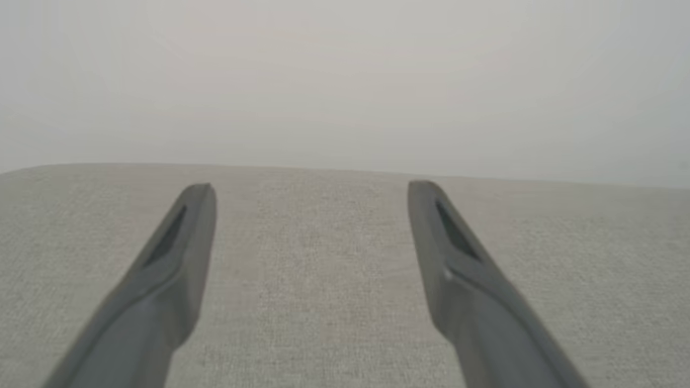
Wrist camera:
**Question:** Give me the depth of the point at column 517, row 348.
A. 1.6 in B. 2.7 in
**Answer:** B

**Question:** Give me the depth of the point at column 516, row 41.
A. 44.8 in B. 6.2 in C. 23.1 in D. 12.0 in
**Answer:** C

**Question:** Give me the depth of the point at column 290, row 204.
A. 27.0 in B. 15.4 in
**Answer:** B

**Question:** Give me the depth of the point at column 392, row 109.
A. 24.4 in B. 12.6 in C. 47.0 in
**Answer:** A

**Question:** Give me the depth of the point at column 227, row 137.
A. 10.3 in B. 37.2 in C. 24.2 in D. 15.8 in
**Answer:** C

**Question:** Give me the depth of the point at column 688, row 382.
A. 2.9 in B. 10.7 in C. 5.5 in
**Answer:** B

